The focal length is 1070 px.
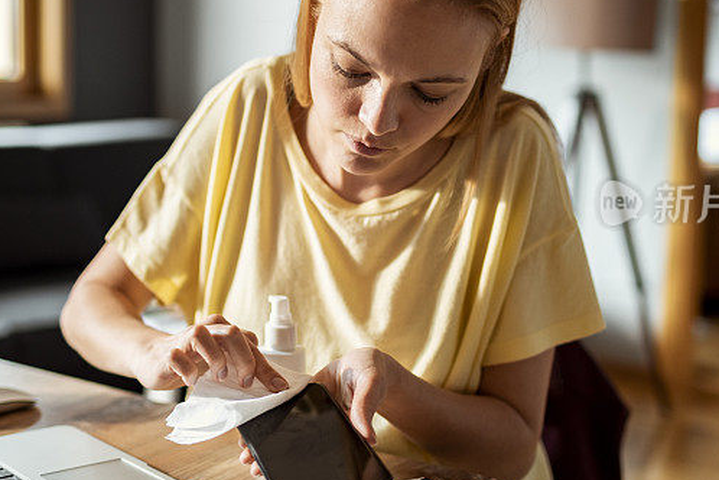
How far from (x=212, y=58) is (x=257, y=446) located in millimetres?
4043

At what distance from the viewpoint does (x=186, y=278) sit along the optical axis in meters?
1.31

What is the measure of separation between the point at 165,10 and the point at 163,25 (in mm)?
65

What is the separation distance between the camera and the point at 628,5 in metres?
3.44

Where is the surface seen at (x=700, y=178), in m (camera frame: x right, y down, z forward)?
(1.22, -0.22, 3.81)

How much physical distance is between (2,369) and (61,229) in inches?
85.8

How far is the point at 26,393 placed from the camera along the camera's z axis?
1.16 m

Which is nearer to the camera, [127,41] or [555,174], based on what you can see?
[555,174]

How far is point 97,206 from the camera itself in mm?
3710

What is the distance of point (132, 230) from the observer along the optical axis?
1.28 m

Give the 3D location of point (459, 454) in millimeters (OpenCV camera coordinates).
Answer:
(102, 219, 1100)

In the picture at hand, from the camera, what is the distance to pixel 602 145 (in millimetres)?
3783

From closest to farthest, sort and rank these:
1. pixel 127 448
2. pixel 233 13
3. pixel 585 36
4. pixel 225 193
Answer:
1. pixel 127 448
2. pixel 225 193
3. pixel 585 36
4. pixel 233 13

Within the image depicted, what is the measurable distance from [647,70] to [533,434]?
9.20 feet

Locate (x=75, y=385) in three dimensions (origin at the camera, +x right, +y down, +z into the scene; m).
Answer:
(-0.33, 0.17, 1.23)

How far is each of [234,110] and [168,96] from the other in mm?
3642

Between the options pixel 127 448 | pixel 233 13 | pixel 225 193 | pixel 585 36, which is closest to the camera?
pixel 127 448

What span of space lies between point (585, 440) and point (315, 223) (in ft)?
1.54

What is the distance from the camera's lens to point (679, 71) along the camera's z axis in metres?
3.61

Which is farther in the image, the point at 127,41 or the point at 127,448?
the point at 127,41

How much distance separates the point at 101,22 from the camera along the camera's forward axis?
14.8 ft

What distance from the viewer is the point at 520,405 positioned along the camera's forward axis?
45.5 inches

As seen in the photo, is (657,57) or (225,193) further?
(657,57)
